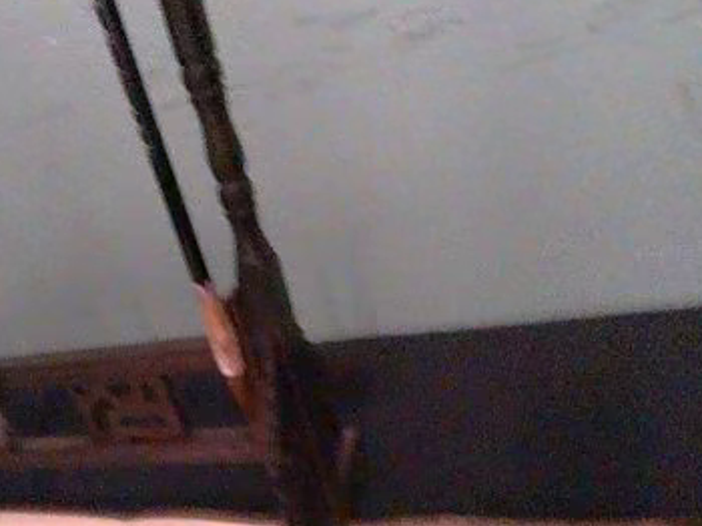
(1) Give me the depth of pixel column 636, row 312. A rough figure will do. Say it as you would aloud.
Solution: Forty-four centimetres
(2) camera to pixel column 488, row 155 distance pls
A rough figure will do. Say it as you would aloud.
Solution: Forty-two centimetres
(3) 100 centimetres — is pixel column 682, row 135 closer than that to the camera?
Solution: Yes
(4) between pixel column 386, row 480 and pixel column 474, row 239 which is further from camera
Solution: Pixel column 474, row 239
